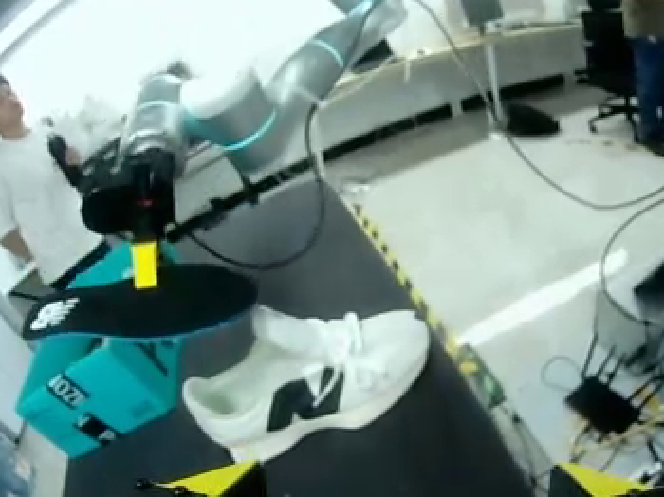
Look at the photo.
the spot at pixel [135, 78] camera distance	2.71 m
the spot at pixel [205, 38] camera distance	2.72 m
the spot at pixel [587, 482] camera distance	0.07 m
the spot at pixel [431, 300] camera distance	1.69 m
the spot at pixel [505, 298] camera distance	1.52 m
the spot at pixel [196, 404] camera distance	0.40 m
